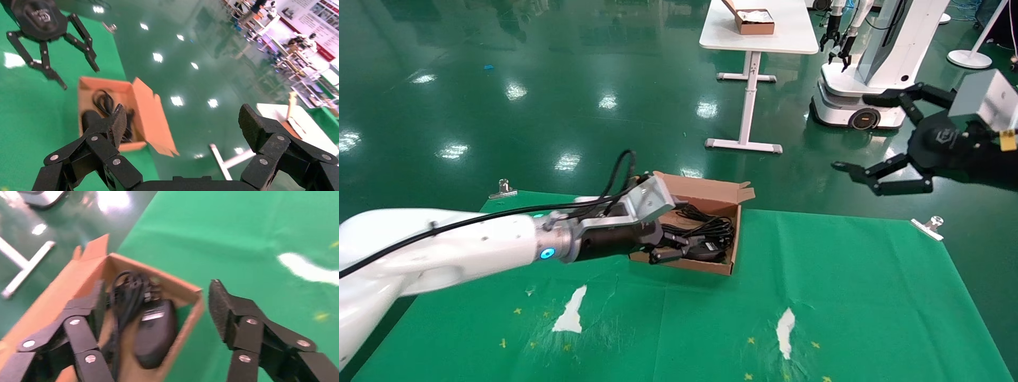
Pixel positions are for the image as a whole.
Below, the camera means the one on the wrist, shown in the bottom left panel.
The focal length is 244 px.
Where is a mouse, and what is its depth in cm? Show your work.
Pixel: (155, 333)
Edge pixels: (147, 368), (165, 299)
Span in pixels = √((165 - 147)² + (368 - 299)²) = 71 px
Physical span ≈ 10.1 cm
Depth = focal length × physical span / span in pixels = 244 × 10.1 / 71 = 34.7 cm
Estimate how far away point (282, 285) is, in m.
0.351
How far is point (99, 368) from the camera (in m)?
0.090
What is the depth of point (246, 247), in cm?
40.1
